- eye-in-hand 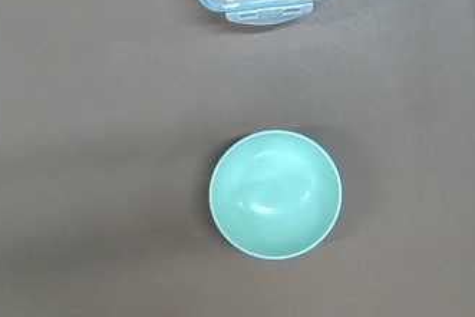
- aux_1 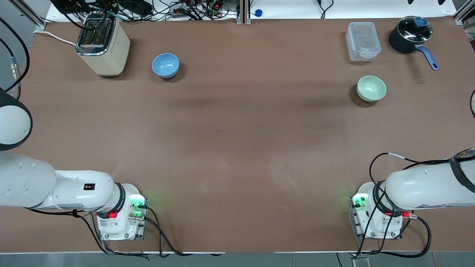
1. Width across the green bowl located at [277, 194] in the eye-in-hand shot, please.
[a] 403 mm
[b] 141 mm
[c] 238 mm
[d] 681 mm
b
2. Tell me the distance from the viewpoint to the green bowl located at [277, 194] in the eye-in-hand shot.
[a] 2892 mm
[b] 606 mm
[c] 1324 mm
b
